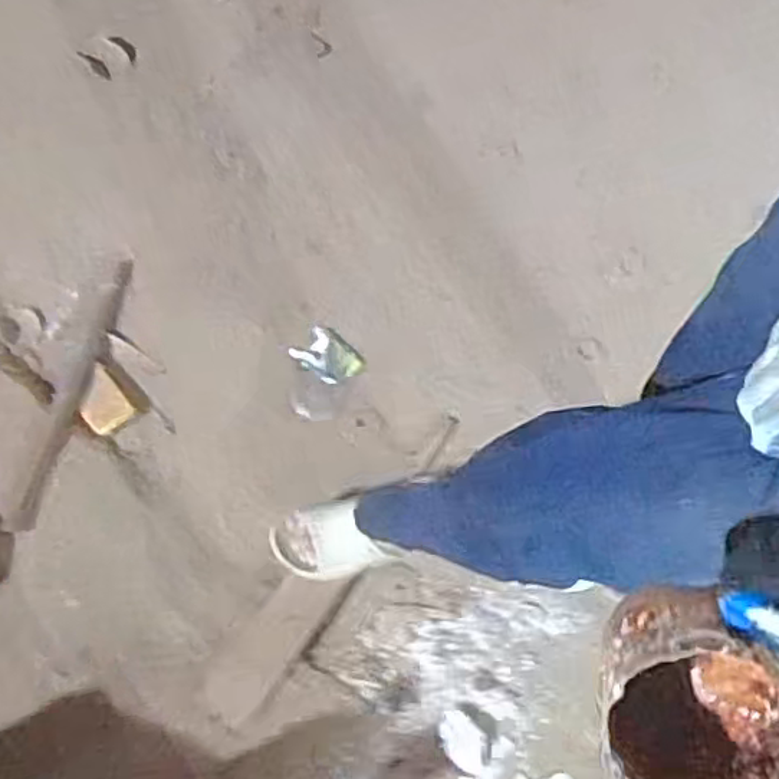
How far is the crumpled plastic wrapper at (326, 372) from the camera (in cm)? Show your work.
Endpoints: (321, 326), (321, 419)
Actual size: about 13.6 cm
Apparent size = 419 - 326 = 93 px
Focal length: about 810 px
Depth = focal length * actual size / apparent size = 810 * 13.6 / 93 = 118.5 cm
